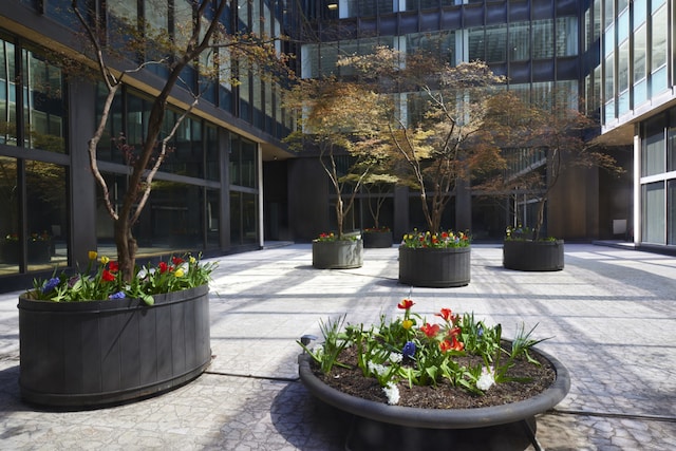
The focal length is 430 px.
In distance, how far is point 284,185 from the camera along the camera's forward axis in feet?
98.4

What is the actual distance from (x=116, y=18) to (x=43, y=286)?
10196mm

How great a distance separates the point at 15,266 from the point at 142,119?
6326mm

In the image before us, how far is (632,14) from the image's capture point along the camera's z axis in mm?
18953

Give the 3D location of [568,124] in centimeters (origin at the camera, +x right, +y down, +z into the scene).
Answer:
(756, -332, 1393)

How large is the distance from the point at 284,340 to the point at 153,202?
11175 mm

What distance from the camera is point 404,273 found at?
10.3 meters

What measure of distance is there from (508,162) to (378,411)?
23263 mm

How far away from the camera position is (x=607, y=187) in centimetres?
2678

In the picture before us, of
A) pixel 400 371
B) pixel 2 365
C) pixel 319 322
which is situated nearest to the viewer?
pixel 400 371

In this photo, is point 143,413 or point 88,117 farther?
point 88,117

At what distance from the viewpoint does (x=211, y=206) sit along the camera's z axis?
61.6 feet

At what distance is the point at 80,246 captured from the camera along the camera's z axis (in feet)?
37.9

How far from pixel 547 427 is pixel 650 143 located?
67.0ft

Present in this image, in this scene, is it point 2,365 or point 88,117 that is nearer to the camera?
point 2,365

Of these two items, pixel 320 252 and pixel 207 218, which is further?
pixel 207 218

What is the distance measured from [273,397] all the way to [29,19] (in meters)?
10.3

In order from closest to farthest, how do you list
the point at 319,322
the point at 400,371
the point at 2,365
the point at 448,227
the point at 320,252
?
the point at 400,371
the point at 2,365
the point at 319,322
the point at 320,252
the point at 448,227

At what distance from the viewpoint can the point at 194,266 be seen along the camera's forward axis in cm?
471

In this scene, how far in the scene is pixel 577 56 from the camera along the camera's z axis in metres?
25.1

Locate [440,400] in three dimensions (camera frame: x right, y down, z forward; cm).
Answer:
(69, 118, 286)

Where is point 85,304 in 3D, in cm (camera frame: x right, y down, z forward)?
(-205, 64, 345)

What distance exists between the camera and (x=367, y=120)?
13.2 meters
